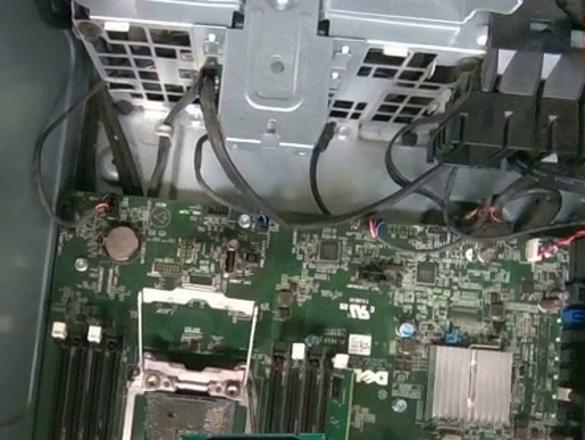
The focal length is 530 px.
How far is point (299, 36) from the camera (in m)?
0.24
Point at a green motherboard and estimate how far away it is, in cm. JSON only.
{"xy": [387, 349], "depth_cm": 30.7}
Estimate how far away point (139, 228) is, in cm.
31.5
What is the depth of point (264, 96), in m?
0.24
